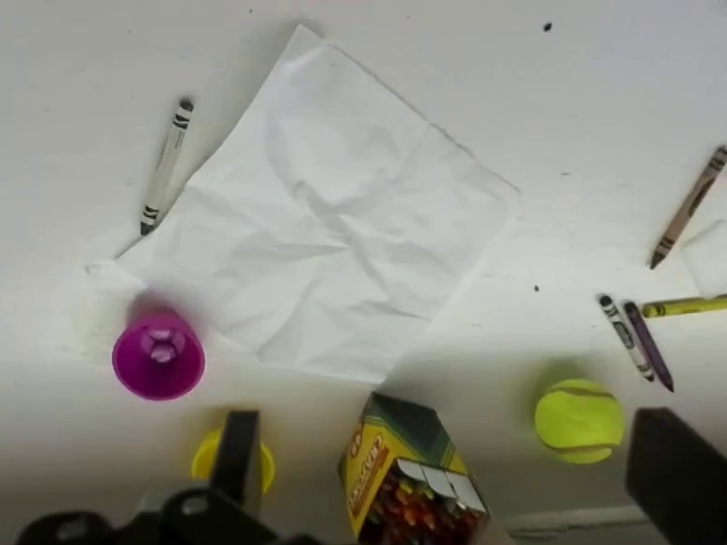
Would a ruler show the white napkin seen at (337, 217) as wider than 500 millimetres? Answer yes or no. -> no
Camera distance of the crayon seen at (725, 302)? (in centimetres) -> 52.8 centimetres
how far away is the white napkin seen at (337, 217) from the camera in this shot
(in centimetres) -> 46.8 centimetres
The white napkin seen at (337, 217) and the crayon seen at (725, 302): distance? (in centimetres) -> 30.9 centimetres
